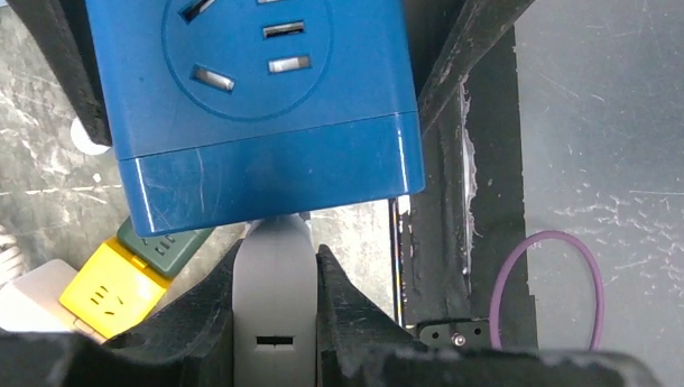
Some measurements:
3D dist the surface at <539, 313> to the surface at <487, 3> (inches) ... 16.9
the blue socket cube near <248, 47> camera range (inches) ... 3.4
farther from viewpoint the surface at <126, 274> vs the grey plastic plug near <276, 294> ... surface at <126, 274>
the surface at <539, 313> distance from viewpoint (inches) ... 18.4
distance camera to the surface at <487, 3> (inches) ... 3.8
